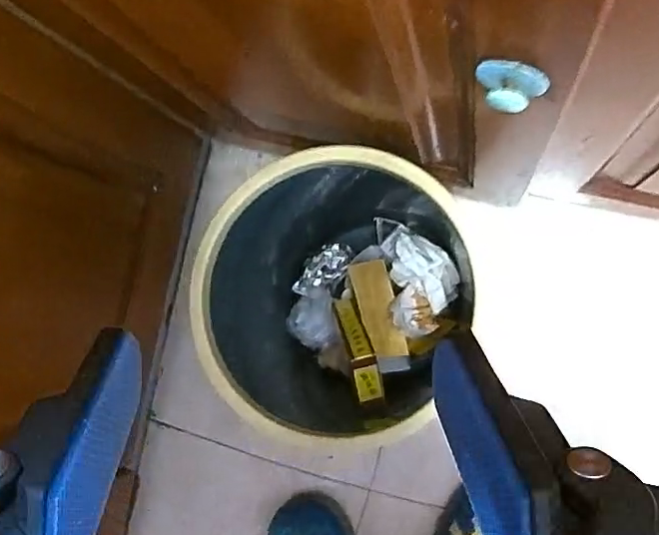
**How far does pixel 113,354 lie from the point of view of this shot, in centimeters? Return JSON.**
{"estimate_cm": 10.5}

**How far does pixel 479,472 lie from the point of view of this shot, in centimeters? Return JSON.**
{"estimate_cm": 9.5}

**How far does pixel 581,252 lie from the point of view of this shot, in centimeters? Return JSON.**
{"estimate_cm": 73.4}

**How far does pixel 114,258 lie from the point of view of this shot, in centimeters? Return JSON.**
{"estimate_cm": 63.9}

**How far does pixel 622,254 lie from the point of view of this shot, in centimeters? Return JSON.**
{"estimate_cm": 72.5}

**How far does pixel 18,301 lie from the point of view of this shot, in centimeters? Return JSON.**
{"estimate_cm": 49.1}

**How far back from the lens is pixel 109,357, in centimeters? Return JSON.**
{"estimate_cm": 10.4}

